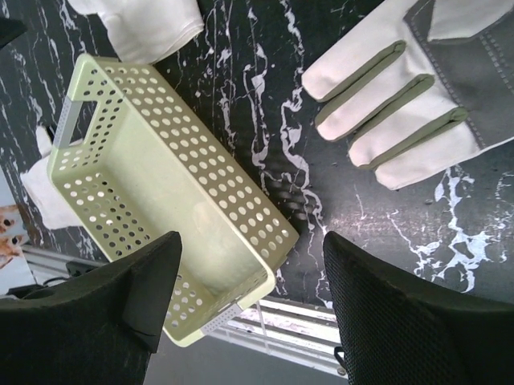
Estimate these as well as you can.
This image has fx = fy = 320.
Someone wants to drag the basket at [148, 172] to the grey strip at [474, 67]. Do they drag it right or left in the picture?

right

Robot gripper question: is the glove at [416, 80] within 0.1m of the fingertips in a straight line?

no

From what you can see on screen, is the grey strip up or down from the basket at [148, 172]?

up

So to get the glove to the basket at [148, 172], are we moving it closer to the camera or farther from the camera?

farther

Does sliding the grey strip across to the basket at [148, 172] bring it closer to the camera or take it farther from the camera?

farther

